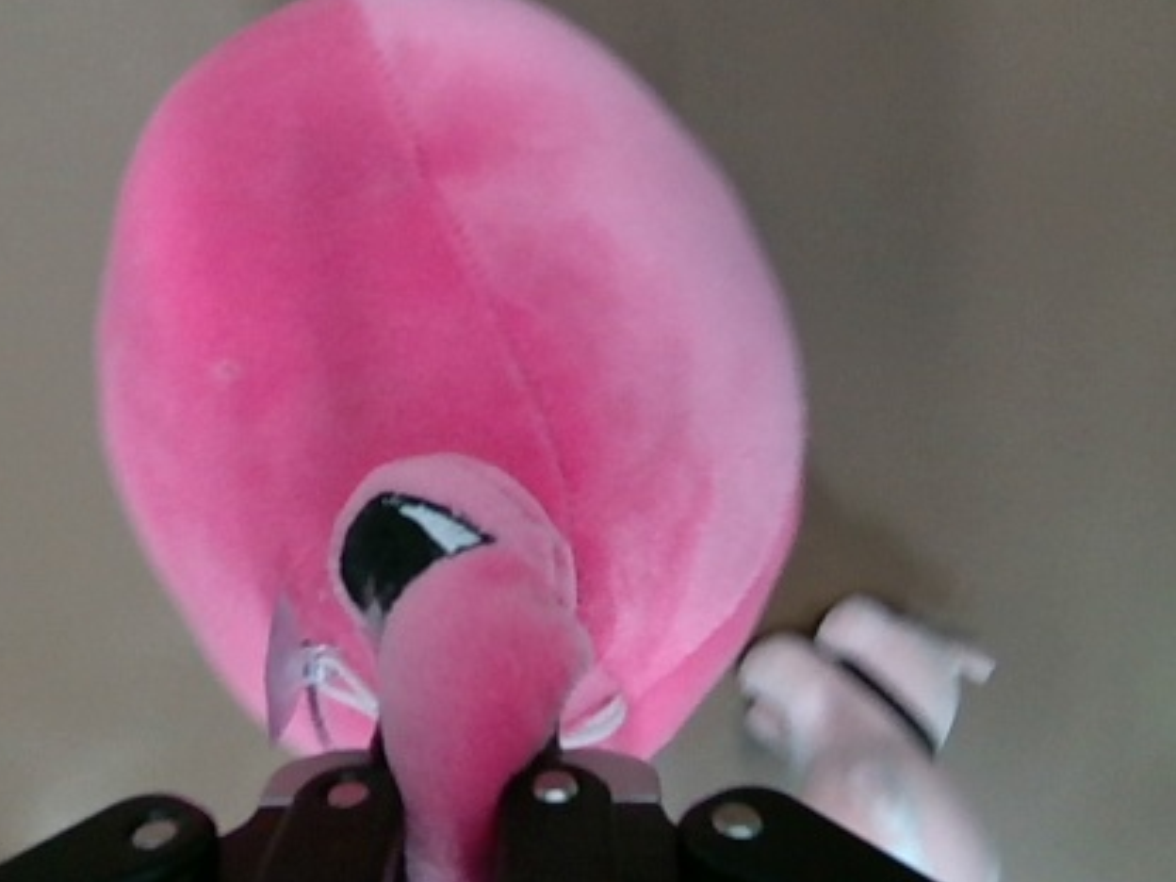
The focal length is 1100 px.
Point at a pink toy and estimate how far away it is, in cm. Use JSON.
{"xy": [445, 346], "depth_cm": 18.1}
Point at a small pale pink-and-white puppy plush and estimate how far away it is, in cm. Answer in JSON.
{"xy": [855, 705], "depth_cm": 58.7}
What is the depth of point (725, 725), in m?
0.675
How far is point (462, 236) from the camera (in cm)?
18.6
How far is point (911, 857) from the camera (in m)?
0.524
